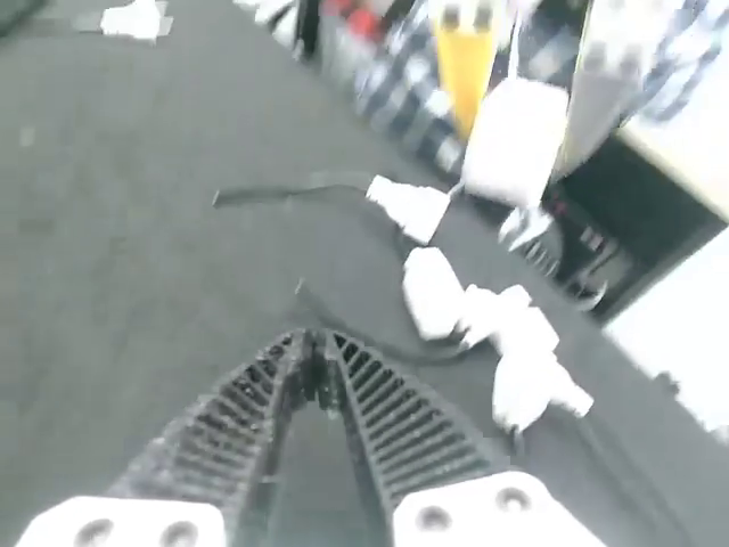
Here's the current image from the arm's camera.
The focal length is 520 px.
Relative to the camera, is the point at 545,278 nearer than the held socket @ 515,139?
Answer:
no
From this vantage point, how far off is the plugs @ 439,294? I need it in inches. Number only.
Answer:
13
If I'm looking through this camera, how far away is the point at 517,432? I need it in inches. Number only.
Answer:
12
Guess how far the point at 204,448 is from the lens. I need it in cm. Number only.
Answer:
9
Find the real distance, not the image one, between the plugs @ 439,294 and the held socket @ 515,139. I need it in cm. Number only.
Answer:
14
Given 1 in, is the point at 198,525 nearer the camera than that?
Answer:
no
